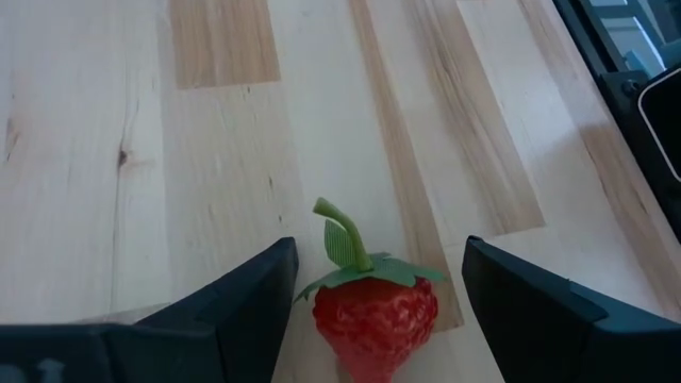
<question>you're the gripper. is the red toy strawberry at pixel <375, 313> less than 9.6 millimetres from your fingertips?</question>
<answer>No.</answer>
